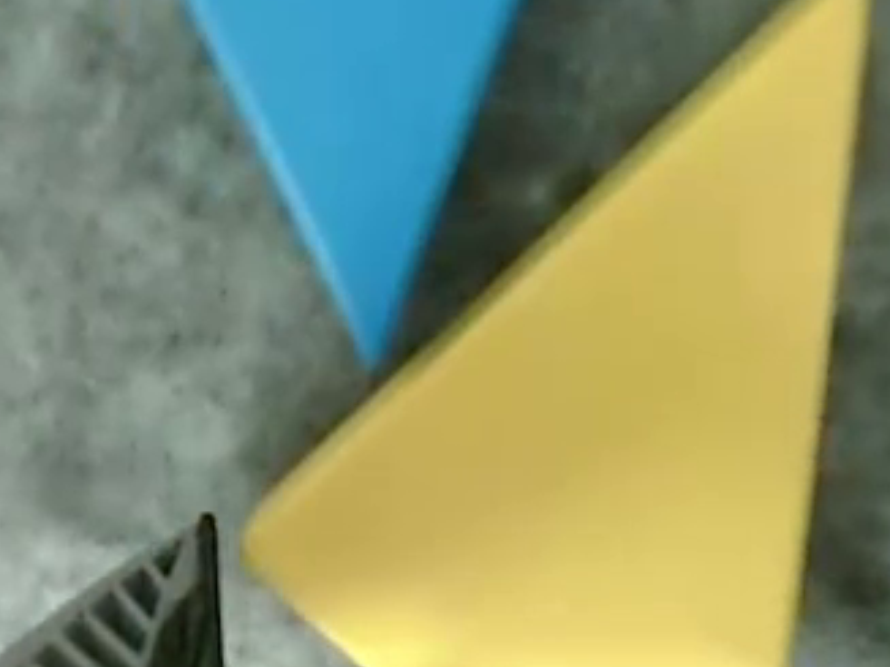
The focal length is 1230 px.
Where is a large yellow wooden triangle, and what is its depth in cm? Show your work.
Location: (649, 366)
Opposite edges: (343, 422), (813, 478)
Apparent size = √((813 - 343)² + (478 - 422)²) = 473 px
True size ≈ 3.7 cm
Distance from the camera = focal length · true size / apparent size = 1230 · 3.7 / 473 = 9.6 cm
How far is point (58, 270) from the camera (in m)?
0.106
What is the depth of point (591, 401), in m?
0.097
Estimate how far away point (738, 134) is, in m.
0.087
